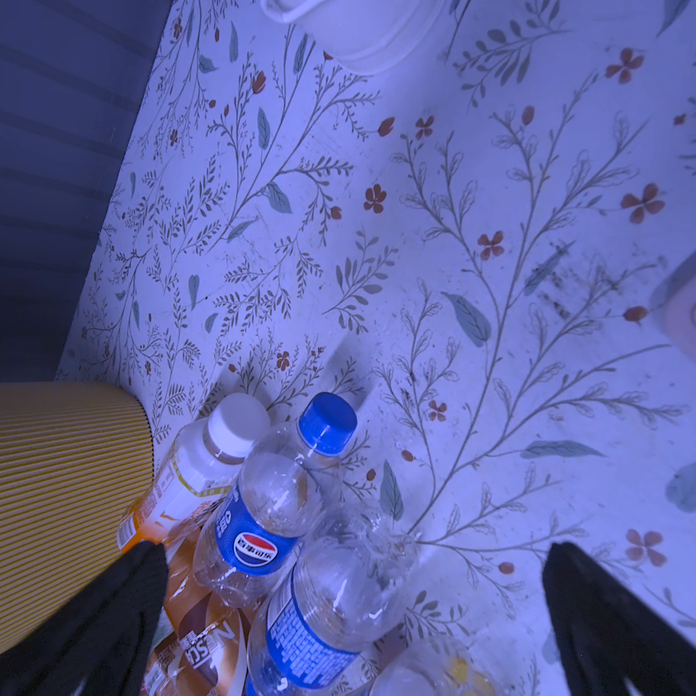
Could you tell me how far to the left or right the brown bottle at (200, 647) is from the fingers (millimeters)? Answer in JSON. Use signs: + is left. {"left_mm": 105}
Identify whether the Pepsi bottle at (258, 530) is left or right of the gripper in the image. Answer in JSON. {"answer": "left"}
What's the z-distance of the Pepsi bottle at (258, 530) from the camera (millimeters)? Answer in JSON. {"answer_mm": 228}
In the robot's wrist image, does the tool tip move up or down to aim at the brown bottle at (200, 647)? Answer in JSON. {"answer": "down"}
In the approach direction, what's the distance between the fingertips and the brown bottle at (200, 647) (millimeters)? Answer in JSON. {"answer_mm": 91}
